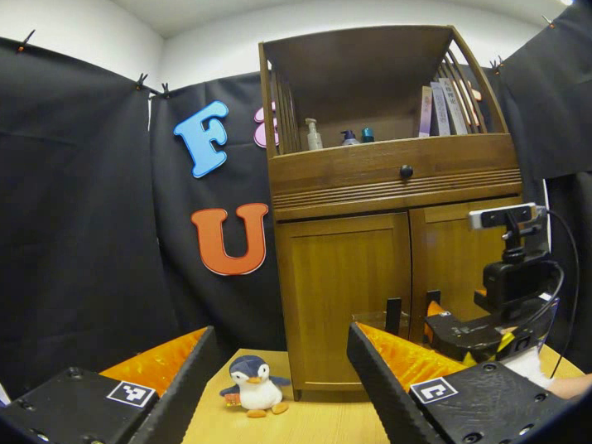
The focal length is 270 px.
Operator: So how far away from us is the toy penguin at x=256, y=385 in this picture? Tell me briefly.
Robot: It's roughly 0.543m from the lens.
Operator: Check whether the distance from the camera to the spot at x=357, y=63 exceeds 0.34m. (Y/N)
Robot: Y.
Operator: What's the z-distance of the spot at x=276, y=371 from the camera? Tell me briefly.
Robot: The spot at x=276, y=371 sits about 0.785m away.
Operator: which of the spot at x=296, y=88 and the spot at x=203, y=50 does the camera see from farther away
Tell me briefly.
Robot: I think the spot at x=203, y=50.
Operator: How far from the camera would you say the spot at x=181, y=133 is? Tell me briefly.
Robot: It's roughly 0.970m from the lens.
